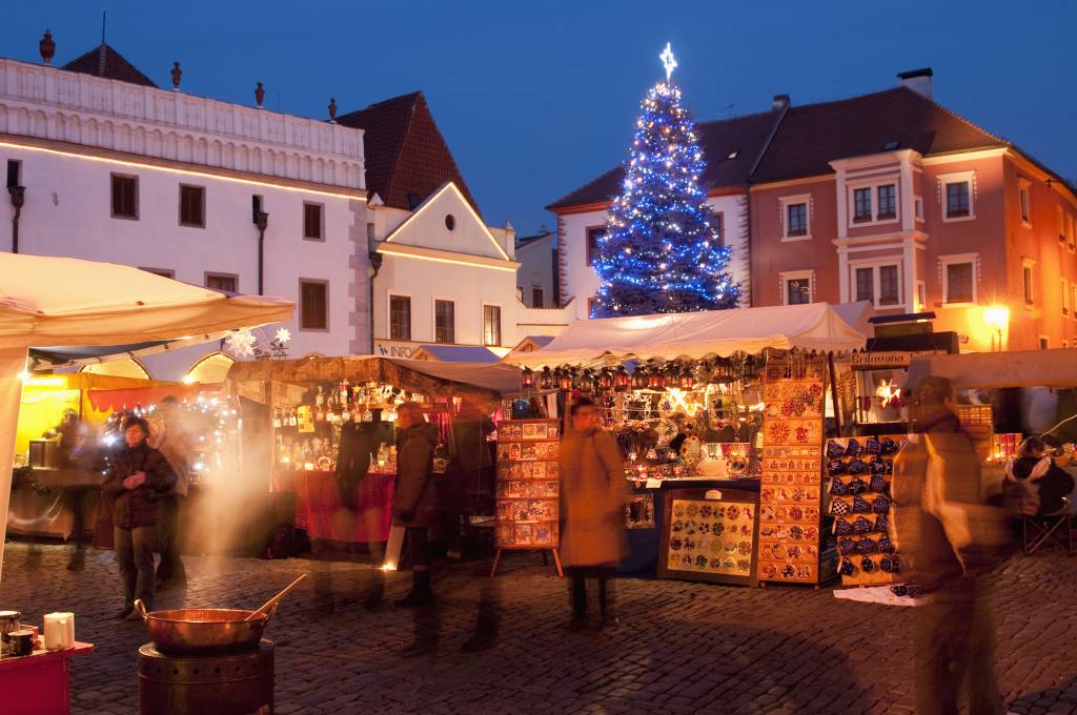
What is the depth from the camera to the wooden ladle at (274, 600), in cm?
501.6
